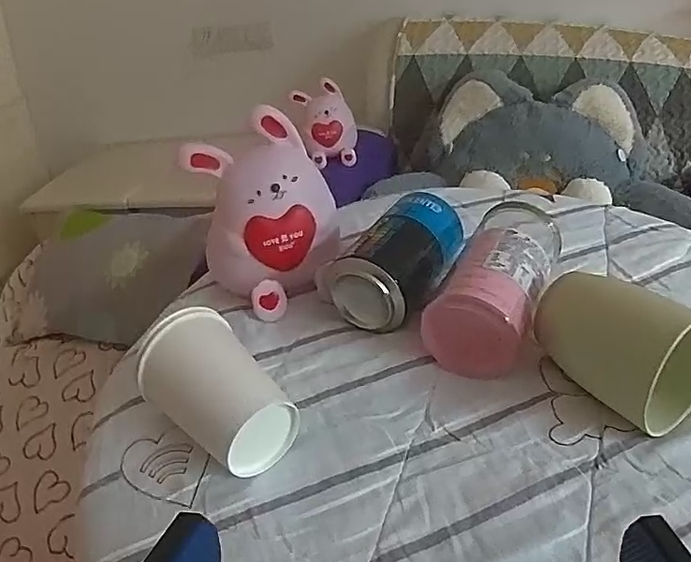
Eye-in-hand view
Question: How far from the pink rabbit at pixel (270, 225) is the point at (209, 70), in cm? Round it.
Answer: 131 cm

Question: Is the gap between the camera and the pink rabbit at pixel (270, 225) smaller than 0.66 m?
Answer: yes

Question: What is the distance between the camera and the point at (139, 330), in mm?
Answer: 1146 mm

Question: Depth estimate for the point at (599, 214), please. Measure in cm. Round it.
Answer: 53 cm

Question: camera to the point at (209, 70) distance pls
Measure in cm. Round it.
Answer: 157 cm

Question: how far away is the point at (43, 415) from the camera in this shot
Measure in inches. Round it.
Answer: 41 in

